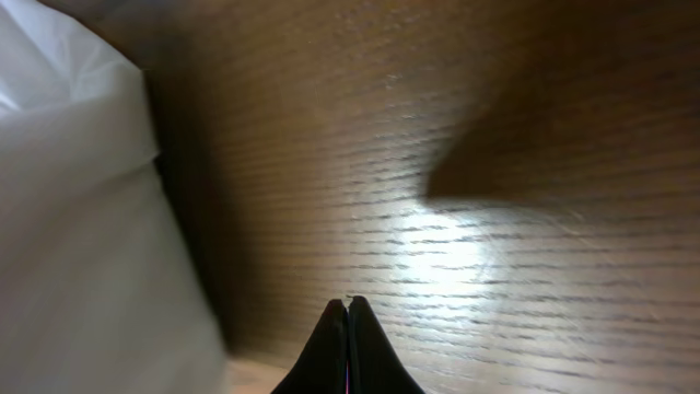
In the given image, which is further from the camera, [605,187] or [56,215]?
[56,215]

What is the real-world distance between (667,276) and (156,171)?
0.200 metres

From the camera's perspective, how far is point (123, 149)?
159 mm

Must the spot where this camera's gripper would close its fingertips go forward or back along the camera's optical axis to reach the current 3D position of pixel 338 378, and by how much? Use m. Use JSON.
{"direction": "back", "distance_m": 0.036}

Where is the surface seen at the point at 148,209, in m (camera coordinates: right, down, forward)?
(-0.099, 0.007, 0.175)

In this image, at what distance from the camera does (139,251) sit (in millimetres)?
173

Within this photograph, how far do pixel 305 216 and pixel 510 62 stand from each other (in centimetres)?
8.8

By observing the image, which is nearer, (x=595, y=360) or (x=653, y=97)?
(x=653, y=97)

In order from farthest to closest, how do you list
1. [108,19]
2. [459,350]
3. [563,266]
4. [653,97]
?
[108,19], [459,350], [563,266], [653,97]

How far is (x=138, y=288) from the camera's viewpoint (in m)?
0.173

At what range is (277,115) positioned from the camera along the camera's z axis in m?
0.129

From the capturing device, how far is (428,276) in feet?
0.409

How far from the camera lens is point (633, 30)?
0.253ft

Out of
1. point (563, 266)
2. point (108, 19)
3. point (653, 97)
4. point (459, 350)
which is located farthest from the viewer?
point (108, 19)

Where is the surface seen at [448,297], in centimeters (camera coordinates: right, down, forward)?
(3.6, 3.6, 12.4)

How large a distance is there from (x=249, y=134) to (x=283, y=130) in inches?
0.66

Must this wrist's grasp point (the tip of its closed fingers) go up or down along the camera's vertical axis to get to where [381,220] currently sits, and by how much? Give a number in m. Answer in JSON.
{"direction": "up", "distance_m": 0.026}

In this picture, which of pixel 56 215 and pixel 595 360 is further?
pixel 56 215

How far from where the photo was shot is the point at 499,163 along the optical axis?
100mm

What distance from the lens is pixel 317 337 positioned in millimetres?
70

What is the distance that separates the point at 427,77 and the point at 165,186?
0.461ft

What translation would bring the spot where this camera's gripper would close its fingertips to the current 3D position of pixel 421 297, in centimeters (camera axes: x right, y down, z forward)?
(2.8, 0.2, 3.5)

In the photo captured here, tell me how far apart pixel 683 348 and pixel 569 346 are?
2.7cm

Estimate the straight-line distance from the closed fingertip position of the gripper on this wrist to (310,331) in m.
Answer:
0.079

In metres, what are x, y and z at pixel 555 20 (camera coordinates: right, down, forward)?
(0.049, -0.041, 0.083)

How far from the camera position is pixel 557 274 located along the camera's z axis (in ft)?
0.342

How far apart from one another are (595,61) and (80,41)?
0.198 m
